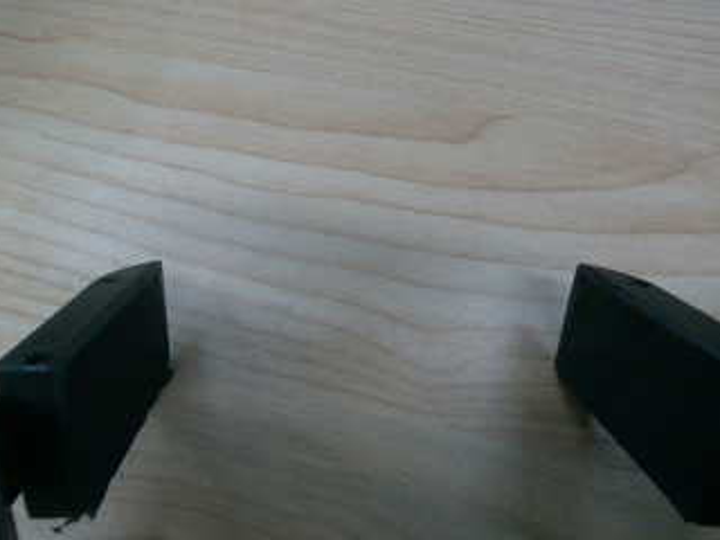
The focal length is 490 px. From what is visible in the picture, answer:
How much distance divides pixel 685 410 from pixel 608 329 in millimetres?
16

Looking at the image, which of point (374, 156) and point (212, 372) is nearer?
point (212, 372)

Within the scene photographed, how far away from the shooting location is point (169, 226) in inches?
4.48

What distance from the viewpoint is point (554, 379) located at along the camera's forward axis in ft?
0.340

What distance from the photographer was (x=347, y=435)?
0.310 ft

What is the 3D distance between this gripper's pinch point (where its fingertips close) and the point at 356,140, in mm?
44

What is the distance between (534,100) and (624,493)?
10.0cm

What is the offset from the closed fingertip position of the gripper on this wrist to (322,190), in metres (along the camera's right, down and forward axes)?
(-0.008, -0.026, 0.009)

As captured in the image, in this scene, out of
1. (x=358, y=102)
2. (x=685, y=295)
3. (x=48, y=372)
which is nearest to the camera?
(x=48, y=372)

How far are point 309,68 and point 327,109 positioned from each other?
17 mm

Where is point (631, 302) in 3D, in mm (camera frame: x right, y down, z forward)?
(40, 5, 76)

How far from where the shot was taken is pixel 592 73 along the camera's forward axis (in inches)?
5.81

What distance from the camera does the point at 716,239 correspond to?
4.85 inches

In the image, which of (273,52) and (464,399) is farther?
(273,52)

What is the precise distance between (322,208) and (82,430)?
0.243 ft

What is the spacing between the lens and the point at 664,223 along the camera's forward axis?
124 millimetres

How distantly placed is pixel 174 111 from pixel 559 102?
107 mm

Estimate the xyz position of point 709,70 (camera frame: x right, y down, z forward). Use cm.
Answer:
(10.0, -5.8, 15.1)

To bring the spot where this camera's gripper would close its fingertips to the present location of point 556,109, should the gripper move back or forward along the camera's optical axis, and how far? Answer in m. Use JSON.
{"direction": "forward", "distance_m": 0.027}

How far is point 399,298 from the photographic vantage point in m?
0.110

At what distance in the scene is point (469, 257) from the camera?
0.116 metres

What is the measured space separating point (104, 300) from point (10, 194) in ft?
0.229

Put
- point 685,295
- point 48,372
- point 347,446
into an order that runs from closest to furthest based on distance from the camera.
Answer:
point 48,372 < point 347,446 < point 685,295

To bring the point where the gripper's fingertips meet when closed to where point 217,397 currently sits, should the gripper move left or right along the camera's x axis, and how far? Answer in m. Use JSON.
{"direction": "left", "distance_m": 0.027}

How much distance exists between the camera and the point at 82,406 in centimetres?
6.1

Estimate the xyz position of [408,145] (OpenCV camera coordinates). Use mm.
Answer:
(12, -33, 130)

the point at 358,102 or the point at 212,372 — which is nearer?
the point at 212,372
